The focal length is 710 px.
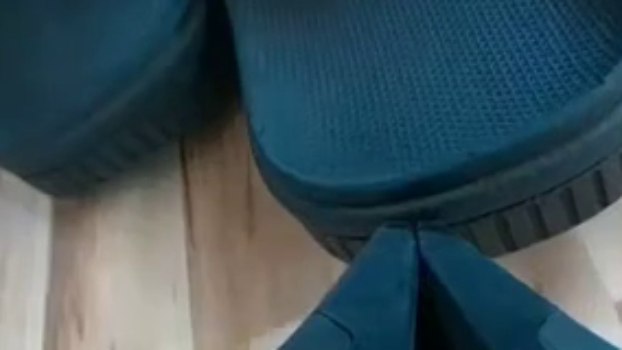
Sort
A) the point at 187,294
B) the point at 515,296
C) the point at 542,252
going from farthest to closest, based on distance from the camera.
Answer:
1. the point at 187,294
2. the point at 542,252
3. the point at 515,296

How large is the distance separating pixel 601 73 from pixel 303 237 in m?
0.077

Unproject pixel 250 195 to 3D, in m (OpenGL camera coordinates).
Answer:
(-0.014, -0.005, -0.177)

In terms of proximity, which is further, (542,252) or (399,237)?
(542,252)

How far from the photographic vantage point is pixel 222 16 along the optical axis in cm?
18.3

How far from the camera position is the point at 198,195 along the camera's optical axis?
0.605 feet

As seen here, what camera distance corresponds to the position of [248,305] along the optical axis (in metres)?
0.163

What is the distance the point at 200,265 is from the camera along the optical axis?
174 millimetres

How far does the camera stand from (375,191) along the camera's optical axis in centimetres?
12.3

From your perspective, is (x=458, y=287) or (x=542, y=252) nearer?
(x=458, y=287)

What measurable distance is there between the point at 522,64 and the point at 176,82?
0.090 meters

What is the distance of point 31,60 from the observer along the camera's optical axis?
0.195 meters

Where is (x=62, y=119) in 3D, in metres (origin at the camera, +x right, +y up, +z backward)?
(-0.061, 0.014, -0.178)

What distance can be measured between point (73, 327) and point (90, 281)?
0.039ft

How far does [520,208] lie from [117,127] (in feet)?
0.337

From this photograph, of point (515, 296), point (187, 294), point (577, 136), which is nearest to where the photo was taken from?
point (515, 296)

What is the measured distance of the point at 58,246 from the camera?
199 mm

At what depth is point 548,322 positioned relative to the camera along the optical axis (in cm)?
7.1

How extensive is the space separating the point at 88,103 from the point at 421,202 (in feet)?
0.308

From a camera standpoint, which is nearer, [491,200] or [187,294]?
[491,200]

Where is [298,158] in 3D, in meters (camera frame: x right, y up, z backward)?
(-0.002, 0.003, -0.132)

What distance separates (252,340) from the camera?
0.519 ft

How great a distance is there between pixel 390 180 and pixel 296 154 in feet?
0.066
